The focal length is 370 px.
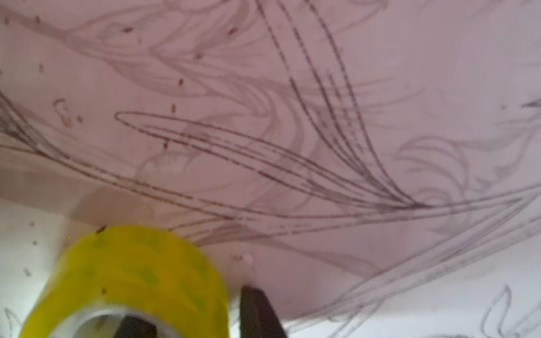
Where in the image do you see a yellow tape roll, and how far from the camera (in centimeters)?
(138, 270), 8.0 centimeters

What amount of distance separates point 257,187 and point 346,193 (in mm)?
20

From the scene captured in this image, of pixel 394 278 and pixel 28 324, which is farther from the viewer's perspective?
pixel 394 278

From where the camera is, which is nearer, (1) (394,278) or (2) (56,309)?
(2) (56,309)

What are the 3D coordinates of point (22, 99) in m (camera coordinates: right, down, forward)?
(-0.055, -0.014, 0.073)

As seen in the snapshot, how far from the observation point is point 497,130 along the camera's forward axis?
89mm

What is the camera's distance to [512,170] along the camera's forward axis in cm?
9.4

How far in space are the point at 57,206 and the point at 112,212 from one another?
0.014 meters

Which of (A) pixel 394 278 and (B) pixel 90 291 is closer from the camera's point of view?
(B) pixel 90 291

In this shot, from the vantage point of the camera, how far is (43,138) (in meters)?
0.078

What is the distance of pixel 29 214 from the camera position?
8.6cm

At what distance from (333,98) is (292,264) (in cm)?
4.0

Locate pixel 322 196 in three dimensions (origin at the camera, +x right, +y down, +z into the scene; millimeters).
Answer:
(11, 5, 92)

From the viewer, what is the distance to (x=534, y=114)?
88mm

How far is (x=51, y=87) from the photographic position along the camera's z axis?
73 mm

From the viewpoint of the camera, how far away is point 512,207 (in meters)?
0.098

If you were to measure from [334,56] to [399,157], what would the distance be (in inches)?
1.04

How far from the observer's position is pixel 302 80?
79 mm
